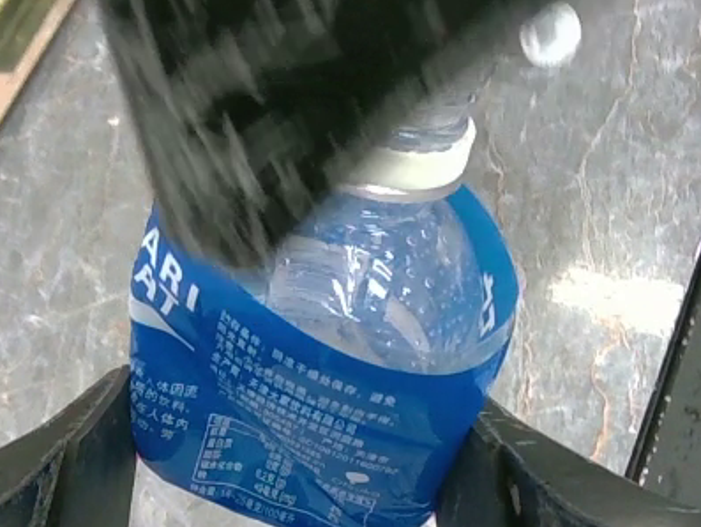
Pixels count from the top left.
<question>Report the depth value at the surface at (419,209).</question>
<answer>4.0in.</answer>
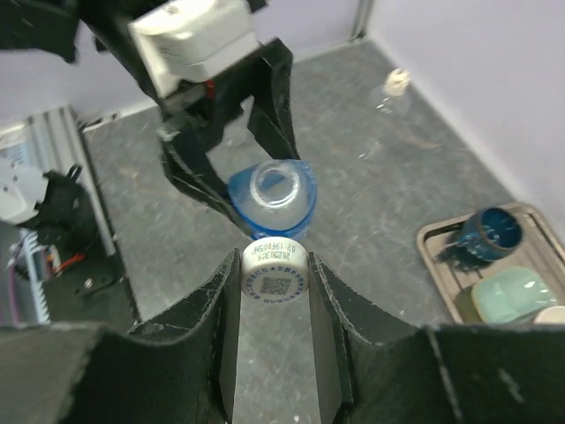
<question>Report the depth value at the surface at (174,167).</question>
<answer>9.7in.</answer>
